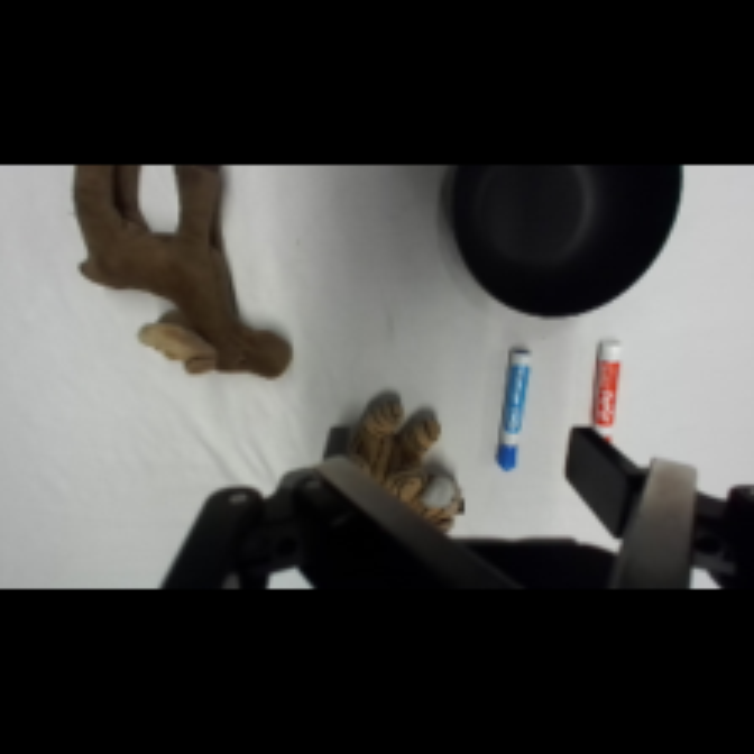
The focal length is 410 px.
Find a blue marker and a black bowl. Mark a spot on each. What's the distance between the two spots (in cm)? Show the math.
Blue marker: pixel (520, 371), depth: about 39.2 cm
Black bowl: pixel (543, 240), depth: about 37.3 cm
Gap in the image plane: about 12.1 cm
Depth gap = 39.2 - 37.3 = 1.9 cm
Total distance = sqrt(gap in the image plane^2 + depth gap^2) = sqrt(12.1^2 + 1.9^2) = 12.2 cm
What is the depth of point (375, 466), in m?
0.389
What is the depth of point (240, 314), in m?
0.381
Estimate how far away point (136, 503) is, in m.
0.430
